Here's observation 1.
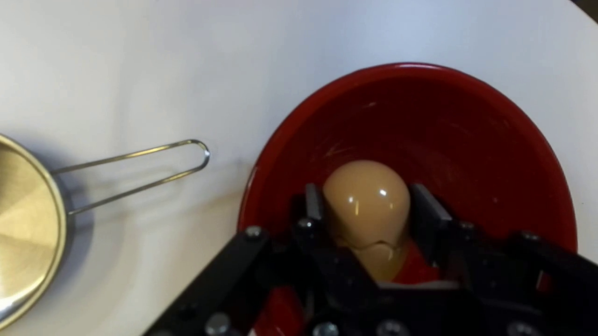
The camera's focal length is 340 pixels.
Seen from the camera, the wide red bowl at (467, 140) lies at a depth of 18.5 cm.
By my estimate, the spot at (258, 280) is 11.4 cm from the camera.
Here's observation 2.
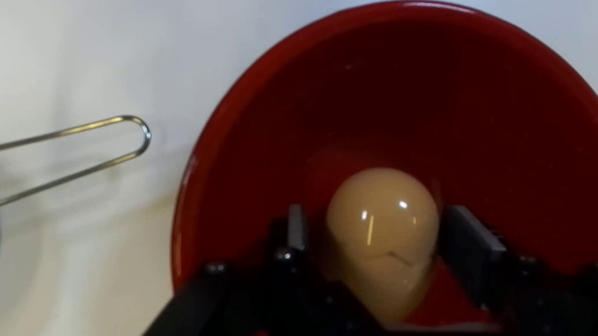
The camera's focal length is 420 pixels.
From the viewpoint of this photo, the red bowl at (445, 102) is 17.5 cm away.
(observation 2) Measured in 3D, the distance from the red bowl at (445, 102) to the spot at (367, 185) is 4.8 cm.
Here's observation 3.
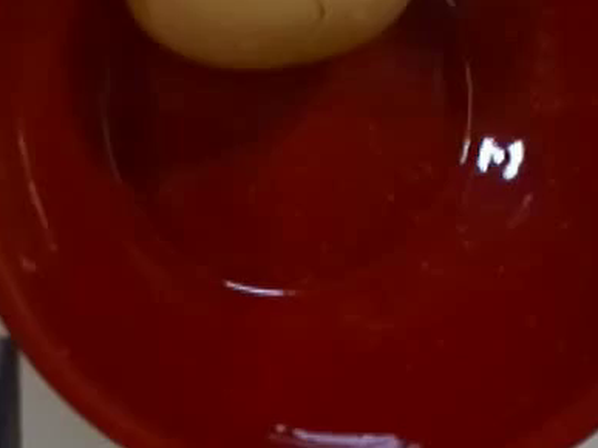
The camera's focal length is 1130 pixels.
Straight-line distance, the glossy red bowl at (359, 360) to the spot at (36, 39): 9.8 cm.
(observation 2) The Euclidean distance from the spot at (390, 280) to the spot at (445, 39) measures 9.0 cm.
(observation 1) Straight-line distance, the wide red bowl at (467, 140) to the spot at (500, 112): 2.4 cm.
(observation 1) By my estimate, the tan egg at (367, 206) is 14.8 cm from the camera.
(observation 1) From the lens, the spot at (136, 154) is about 19.1 cm away.
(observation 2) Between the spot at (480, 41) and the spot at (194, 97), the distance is 11.6 cm.
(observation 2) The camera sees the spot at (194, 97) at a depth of 18.7 cm.
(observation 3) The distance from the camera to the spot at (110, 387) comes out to 19.6 cm.
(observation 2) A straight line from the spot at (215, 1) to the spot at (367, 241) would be 12.4 cm long.
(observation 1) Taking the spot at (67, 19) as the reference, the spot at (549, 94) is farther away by 4.2 cm.
